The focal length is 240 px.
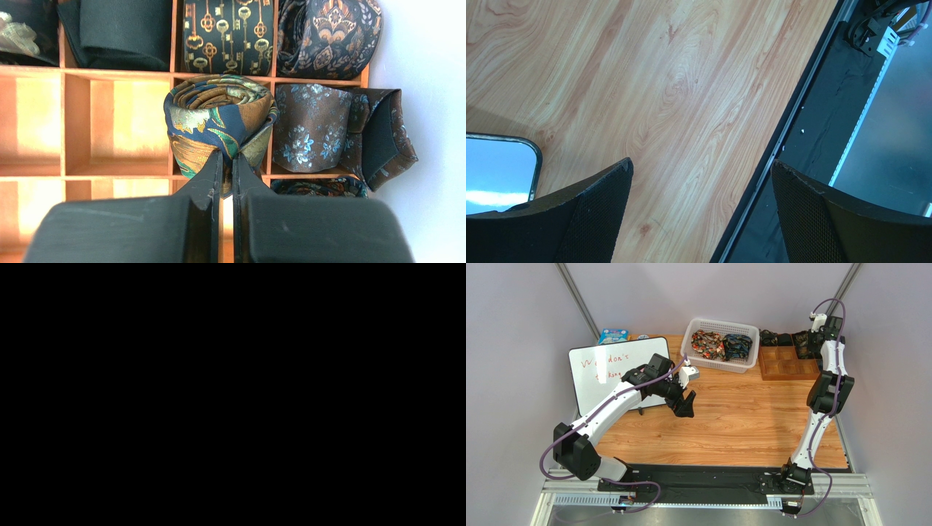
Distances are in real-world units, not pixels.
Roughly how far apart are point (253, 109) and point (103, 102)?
0.554 ft

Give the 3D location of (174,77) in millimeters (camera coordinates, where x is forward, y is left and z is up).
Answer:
(194, 46, 44)

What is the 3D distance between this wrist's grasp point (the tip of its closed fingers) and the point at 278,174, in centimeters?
7.6

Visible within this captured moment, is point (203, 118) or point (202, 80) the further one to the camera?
point (202, 80)

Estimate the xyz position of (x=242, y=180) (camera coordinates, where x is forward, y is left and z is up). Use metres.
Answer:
(0.097, -0.005, -0.020)

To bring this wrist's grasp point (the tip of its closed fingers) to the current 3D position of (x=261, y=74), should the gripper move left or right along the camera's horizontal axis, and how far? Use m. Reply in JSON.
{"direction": "right", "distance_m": 0.028}

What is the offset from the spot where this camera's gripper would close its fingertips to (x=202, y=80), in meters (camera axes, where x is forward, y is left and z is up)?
(0.014, 0.018, 0.052)

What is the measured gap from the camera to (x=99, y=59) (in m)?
0.205

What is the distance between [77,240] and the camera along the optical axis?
0.102 ft

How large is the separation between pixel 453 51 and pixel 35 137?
339 mm

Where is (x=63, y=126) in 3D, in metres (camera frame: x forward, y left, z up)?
(0.185, 0.132, 0.003)

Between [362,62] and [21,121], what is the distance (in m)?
0.314

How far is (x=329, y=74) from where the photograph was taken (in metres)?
0.212

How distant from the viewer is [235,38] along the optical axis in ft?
0.574

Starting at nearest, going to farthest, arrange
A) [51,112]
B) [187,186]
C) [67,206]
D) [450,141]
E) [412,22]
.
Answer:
[67,206] < [187,186] < [450,141] < [412,22] < [51,112]

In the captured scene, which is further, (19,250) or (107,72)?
(19,250)

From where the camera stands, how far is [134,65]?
0.205m

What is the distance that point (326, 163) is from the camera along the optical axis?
0.191 metres

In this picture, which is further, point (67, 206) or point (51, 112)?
point (51, 112)

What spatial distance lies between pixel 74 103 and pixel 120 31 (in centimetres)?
8.1

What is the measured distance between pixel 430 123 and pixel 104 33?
23.9 centimetres

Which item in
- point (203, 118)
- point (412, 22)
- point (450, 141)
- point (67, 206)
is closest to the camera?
point (67, 206)

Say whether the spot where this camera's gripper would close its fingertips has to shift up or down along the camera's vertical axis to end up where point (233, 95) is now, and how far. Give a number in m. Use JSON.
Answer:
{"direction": "up", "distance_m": 0.041}

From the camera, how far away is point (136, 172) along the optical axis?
0.204 meters

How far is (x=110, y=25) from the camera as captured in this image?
0.540ft

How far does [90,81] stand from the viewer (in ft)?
0.742

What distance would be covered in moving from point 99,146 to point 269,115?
178 millimetres
